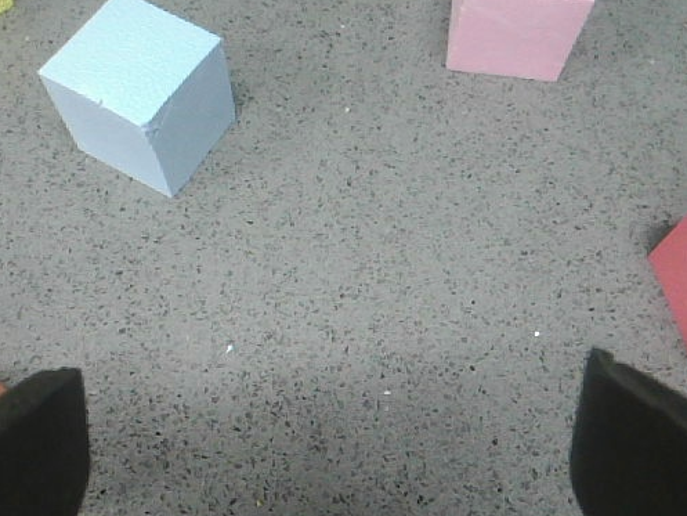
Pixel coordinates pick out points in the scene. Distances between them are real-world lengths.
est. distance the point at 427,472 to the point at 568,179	16.9 centimeters.
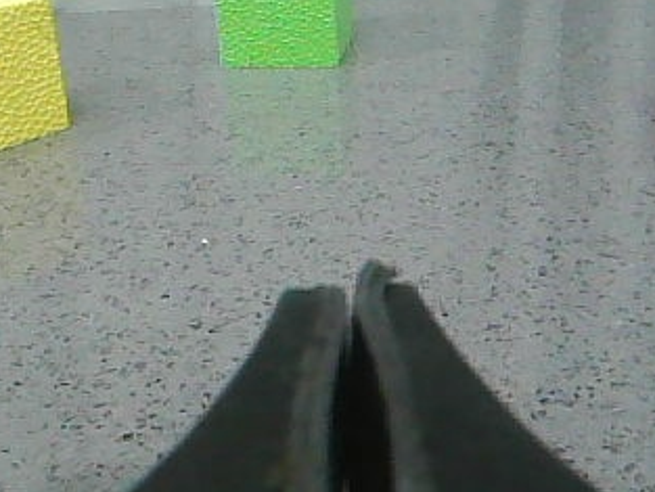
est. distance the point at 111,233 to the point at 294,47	18.3 centimeters.
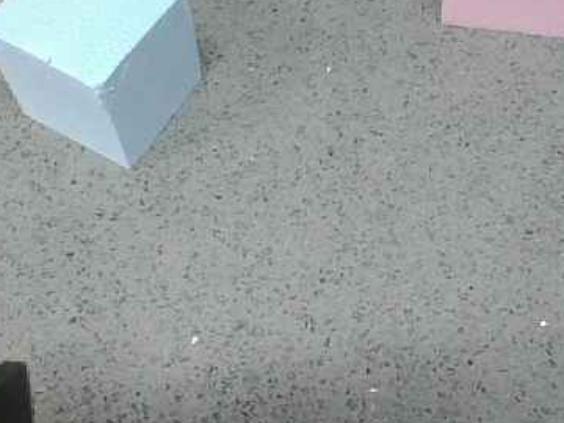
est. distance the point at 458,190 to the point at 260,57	11.7 centimeters.
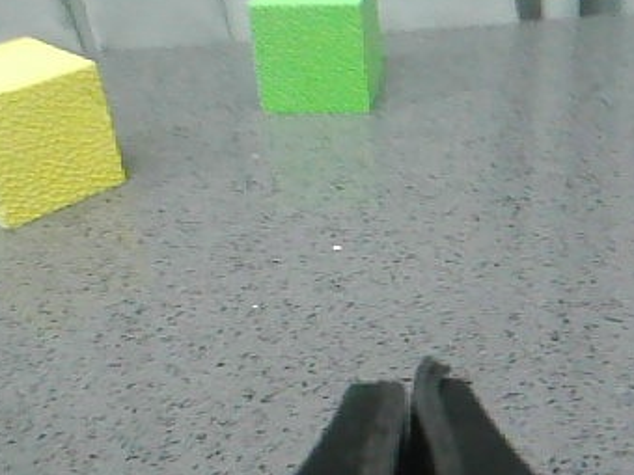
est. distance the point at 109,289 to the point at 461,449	28.8 centimeters.
